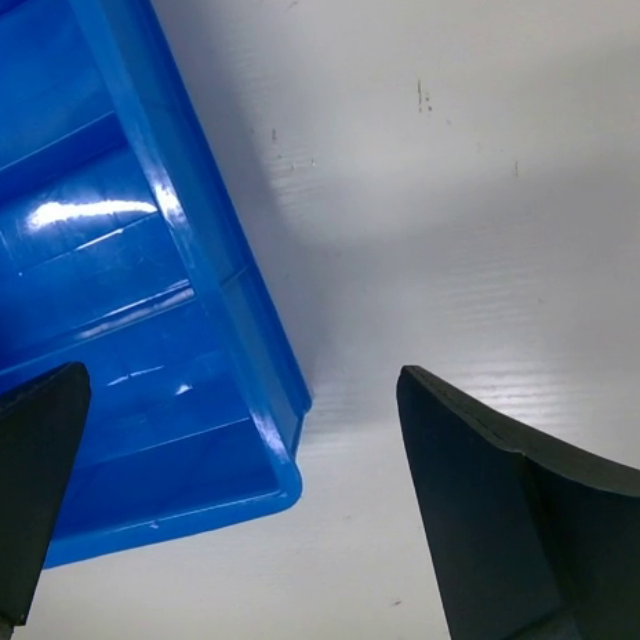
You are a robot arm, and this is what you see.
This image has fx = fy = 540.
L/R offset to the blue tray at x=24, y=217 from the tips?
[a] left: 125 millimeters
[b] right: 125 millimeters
a
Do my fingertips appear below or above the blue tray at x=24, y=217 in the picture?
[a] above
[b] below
b
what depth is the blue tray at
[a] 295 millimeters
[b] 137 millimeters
a
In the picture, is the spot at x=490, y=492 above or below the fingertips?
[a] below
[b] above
a
